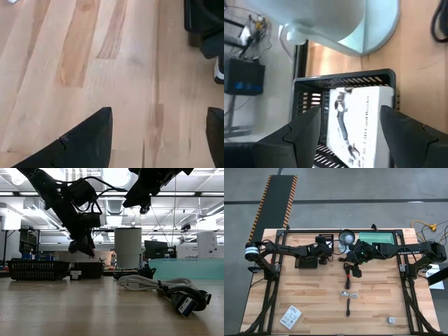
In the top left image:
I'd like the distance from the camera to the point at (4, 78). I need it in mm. 372 mm
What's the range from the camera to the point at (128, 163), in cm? 29.4 cm
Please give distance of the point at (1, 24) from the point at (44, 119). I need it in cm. 19.1 cm
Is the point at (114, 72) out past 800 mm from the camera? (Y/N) N
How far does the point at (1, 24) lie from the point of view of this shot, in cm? 42.3 cm
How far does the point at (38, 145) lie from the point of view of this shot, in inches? 12.6 in
